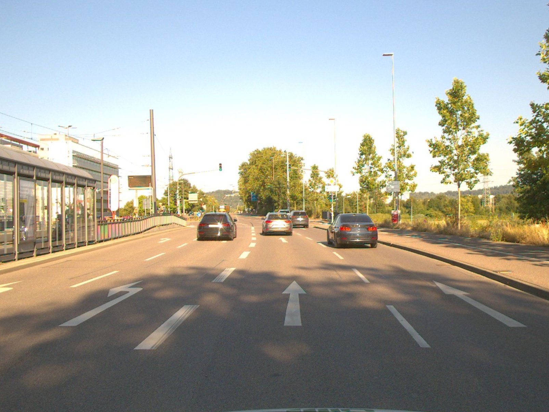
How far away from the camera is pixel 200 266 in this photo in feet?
51.3

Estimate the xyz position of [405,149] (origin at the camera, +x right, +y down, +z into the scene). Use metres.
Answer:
(10.50, -4.29, 44.07)

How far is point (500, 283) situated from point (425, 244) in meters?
10.8

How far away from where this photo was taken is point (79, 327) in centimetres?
767

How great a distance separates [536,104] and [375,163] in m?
36.4

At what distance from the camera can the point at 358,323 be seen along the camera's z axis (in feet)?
25.2

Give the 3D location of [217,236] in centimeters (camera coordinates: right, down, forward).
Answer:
(-284, 145, 2799)

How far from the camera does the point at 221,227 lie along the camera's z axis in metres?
27.9

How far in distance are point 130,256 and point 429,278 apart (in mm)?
10657

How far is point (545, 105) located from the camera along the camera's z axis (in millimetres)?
16958

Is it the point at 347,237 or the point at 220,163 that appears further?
the point at 220,163

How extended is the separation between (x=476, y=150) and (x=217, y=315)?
24.6 metres

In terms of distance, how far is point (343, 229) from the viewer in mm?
22495

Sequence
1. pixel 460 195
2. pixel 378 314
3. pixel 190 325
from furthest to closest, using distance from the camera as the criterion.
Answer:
1. pixel 460 195
2. pixel 378 314
3. pixel 190 325

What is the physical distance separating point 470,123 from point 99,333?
27640mm

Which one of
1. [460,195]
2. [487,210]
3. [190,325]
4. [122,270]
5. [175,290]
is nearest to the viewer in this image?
[190,325]

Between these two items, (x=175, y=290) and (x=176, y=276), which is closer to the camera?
(x=175, y=290)

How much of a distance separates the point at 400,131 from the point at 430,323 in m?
38.4

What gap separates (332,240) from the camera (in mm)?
25466

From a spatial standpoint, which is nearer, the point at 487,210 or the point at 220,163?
the point at 487,210

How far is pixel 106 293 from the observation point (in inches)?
423

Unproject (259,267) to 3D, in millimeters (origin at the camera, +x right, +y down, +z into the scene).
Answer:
(-396, 1605, 15097)

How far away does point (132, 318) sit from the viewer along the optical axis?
8143 millimetres
